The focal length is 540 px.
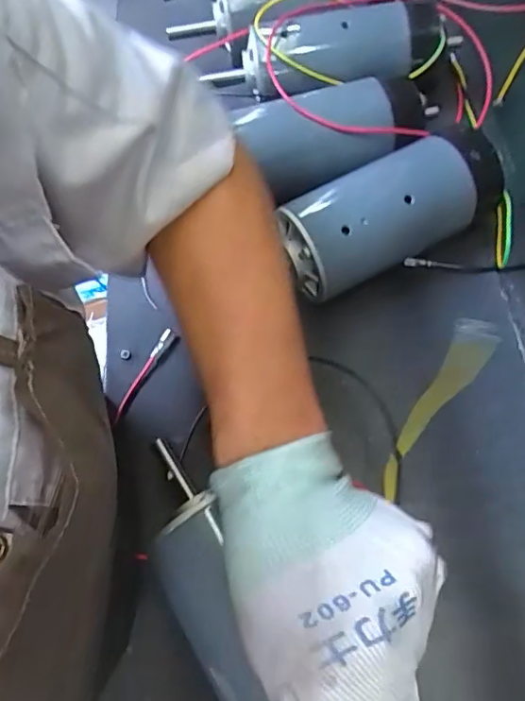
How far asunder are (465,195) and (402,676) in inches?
11.97

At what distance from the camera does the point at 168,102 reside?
254mm

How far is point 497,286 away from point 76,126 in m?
0.317

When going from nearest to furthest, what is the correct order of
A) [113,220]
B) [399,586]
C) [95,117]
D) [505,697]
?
[399,586] < [95,117] < [113,220] < [505,697]

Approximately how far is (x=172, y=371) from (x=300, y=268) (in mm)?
121

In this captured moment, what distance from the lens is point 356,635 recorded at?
0.190 m

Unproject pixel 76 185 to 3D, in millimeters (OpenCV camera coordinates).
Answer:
(-78, -69, 225)

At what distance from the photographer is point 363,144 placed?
0.399m

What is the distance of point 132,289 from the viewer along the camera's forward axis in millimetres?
405

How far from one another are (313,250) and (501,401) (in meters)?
0.163

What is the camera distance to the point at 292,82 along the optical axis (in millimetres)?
428

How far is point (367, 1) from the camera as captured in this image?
445 mm

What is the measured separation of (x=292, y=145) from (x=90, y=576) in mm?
327

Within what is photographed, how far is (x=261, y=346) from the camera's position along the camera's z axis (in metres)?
0.263

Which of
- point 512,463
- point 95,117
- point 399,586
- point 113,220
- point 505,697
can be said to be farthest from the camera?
point 512,463

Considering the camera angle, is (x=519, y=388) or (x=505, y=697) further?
(x=519, y=388)

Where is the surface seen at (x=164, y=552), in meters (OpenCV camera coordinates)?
(-0.051, 0.106, 0.282)

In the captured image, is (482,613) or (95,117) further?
(482,613)

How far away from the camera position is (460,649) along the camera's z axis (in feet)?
0.998

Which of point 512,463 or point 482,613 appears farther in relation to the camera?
point 512,463

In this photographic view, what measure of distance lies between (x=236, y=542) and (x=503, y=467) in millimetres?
202

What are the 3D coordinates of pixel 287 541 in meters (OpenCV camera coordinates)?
(0.010, 0.078, 0.219)

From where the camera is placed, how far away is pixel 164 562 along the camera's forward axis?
11.05 inches
